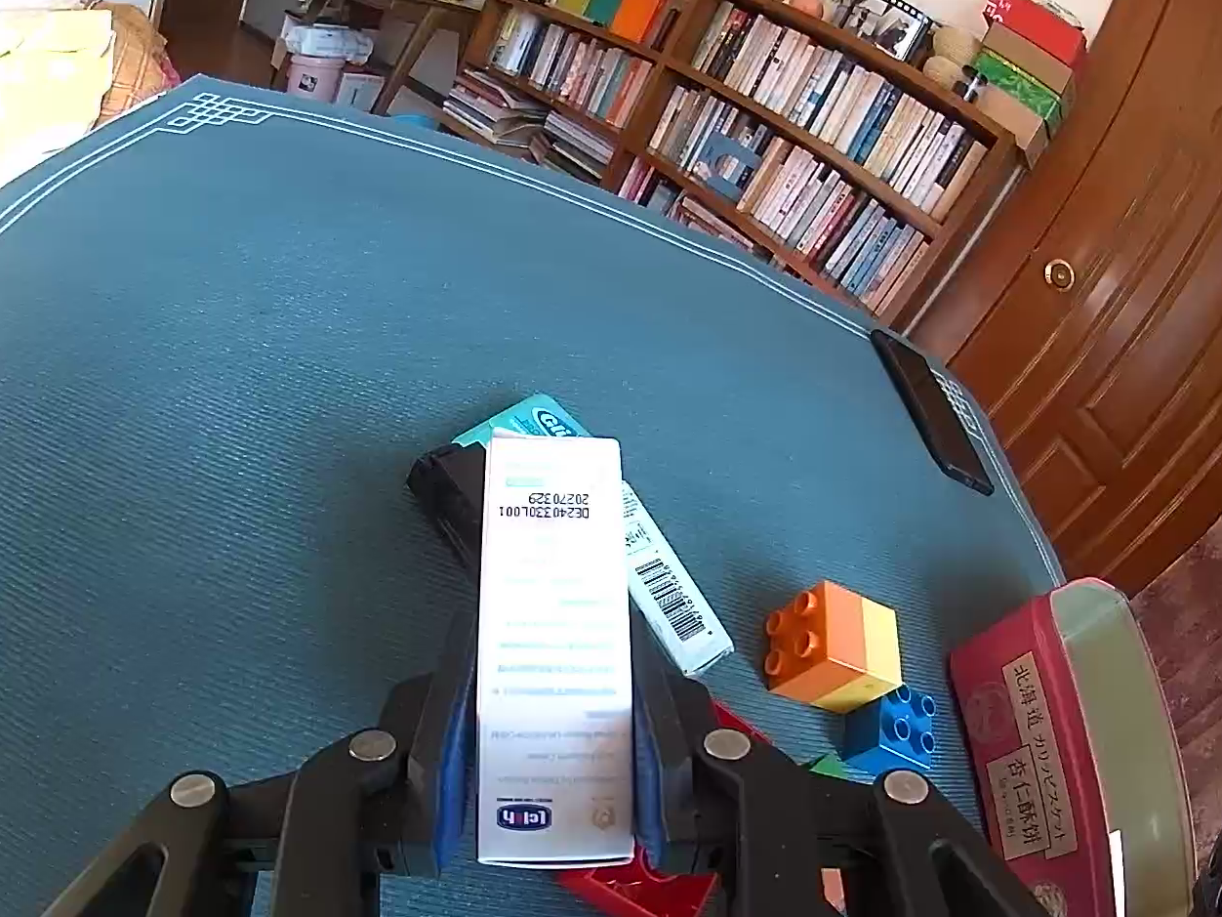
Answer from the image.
What depth does the camera see the tall white carton at? Report lengths in centimetres. Round it. Just the number.
=> 10
Does the tall white carton stretch wider than 6 cm? Answer yes or no.
=> no
